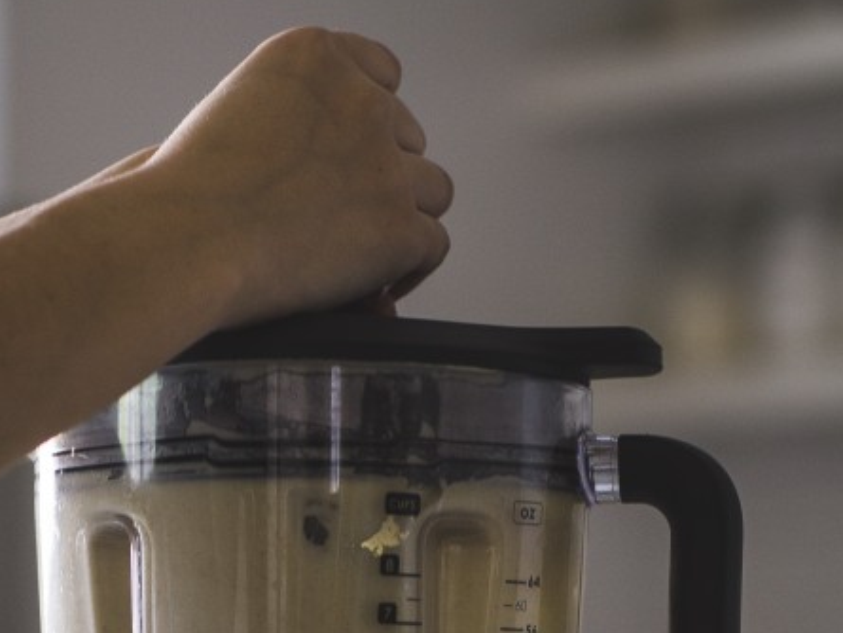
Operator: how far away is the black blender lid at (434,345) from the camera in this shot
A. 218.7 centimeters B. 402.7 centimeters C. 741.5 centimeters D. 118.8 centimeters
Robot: D.
